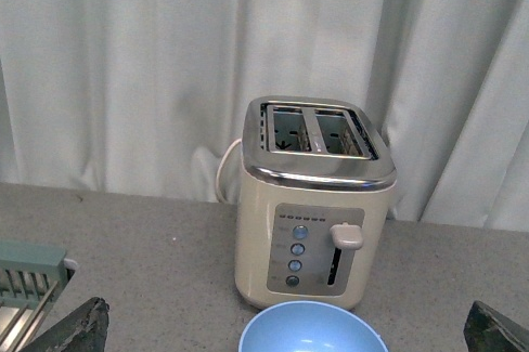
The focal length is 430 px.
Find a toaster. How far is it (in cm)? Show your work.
Location: (319, 173)
Edge pixels: (239, 199), (387, 209)
Size in the image = √((387 - 239)² + (209 - 199)²) = 148 px
True size ≈ 14.4 cm
Distance from the camera = focal length × true size / size in the image = 430 × 14.4 / 148 = 41.8 cm
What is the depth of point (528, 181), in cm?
62.4
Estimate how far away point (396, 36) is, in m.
0.552
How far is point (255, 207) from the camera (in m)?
0.421
